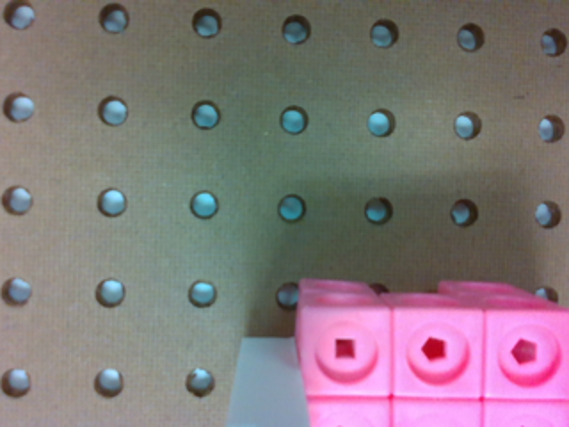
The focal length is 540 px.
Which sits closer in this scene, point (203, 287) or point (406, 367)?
point (406, 367)

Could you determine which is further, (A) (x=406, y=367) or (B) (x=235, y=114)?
(B) (x=235, y=114)

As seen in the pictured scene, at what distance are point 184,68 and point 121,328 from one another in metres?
0.07

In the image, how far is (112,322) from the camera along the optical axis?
0.15 meters

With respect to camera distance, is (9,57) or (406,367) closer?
(406,367)

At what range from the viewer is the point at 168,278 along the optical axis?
0.15m

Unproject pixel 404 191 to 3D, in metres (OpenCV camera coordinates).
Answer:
(0.035, -0.006, 0.159)

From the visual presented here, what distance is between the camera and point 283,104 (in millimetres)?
156

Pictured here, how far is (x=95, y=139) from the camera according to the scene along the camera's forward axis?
0.500ft

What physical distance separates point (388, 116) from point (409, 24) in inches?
1.06

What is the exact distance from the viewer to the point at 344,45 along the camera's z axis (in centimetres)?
15.7

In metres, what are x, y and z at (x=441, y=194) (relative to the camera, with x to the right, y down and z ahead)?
(0.046, -0.005, 0.160)

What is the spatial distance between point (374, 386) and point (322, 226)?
5.1 cm

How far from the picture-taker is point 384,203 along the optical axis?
161 millimetres

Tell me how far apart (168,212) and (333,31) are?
70mm

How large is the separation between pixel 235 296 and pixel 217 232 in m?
0.02

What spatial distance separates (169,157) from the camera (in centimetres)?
15.4

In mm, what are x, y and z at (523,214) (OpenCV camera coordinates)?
(70, 1, 162)

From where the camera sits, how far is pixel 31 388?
153 mm

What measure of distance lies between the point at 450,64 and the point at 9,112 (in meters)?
0.12

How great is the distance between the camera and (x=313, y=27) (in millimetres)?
156
